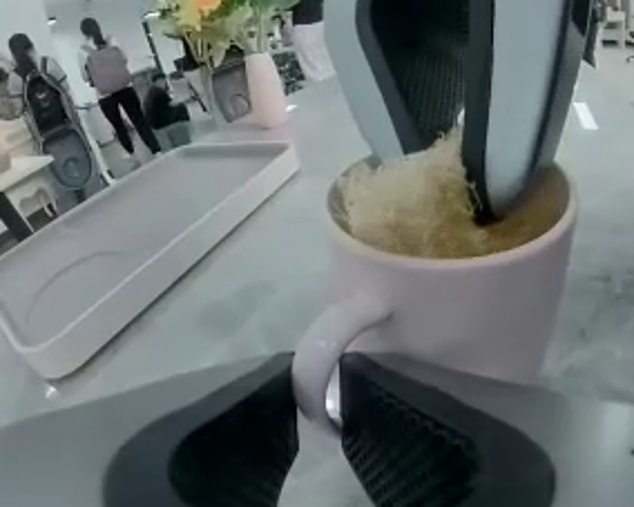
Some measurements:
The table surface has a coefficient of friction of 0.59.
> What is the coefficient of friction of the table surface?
The table surface has a coefficient of friction of 0.59.
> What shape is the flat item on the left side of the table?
Rectangular with rounded corners
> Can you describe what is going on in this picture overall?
A gripper reaches into a pale pink mug and holds some tan, fibrous material, while another gripper at the bottom of the view is at the mug's handle. A pale tray and a vase of flowers are also on the grey table. Several people can be seen in the background of the bright room.
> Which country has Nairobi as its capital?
Kenya
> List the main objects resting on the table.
A mug, a tray and a vase of flowers
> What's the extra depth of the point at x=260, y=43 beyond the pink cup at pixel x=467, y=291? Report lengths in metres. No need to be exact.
0.39 m
